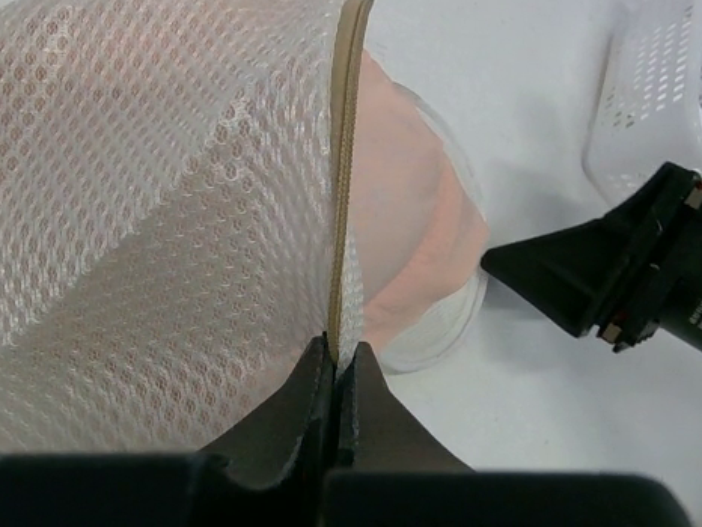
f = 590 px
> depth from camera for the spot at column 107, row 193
15.5 cm
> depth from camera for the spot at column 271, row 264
15.1 cm
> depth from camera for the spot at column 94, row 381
15.6 cm
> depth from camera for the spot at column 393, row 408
9.7 cm
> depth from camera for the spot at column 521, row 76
45.5 cm
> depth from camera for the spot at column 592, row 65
53.9 cm
